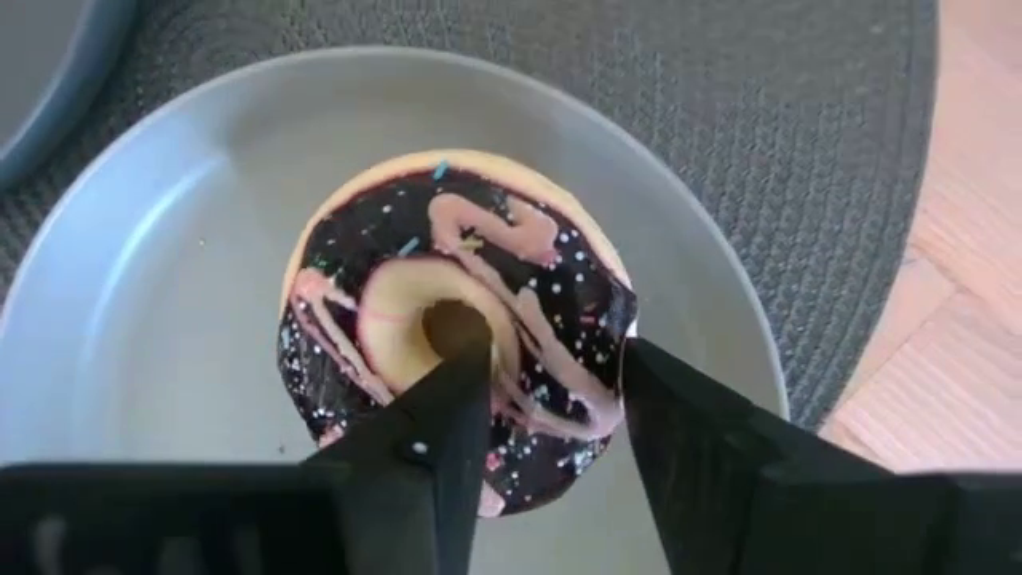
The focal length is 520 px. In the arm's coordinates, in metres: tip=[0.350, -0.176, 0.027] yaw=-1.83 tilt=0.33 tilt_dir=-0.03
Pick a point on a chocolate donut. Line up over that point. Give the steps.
Chocolate donut: pixel (455, 326)
Spot straight below the gripper: (560, 377)
Error right in the picture ~ -0.021 m
Error up in the picture ~ 0.011 m
Picture right, in the arm's axes = (cos(yaw), sin(yaw)) = (cos(-1.83), sin(-1.83)) = (-0.256, -0.967)
Picture up, in the arm's axes = (-sin(yaw), cos(yaw)) = (0.967, -0.256)
Move = error right * picture right + error up * picture up = -0.021 * (-0.256, -0.967) + 0.011 * (0.967, -0.256) = (0.016, 0.017) m
New position = tip + move = (0.350, -0.176) + (0.016, 0.017) = (0.366, -0.159) m
Length of the move = sqrt(0.016**2 + 0.017**2) = 0.023 m
Lined up already (within 0.02 m)? 0.023 >= 0.02, so no
